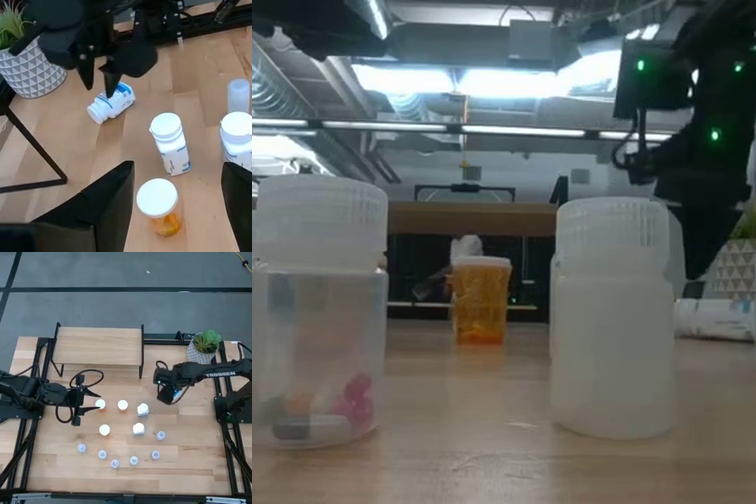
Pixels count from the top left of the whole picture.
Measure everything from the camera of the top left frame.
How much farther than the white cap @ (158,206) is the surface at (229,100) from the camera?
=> 12.0 cm.
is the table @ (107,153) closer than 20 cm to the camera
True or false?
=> False.
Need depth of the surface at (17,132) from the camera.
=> 56.3 cm.
